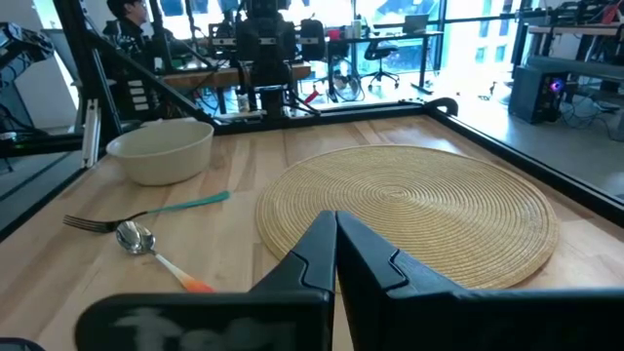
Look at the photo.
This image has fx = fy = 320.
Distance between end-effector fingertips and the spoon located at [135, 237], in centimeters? about 33.8 centimeters
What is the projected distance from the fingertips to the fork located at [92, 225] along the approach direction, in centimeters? about 26.9 centimeters
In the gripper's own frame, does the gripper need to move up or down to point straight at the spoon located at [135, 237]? down
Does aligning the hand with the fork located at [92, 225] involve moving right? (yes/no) no
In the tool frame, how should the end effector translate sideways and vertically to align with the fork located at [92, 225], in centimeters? left 30.3 centimeters and down 15.4 centimeters
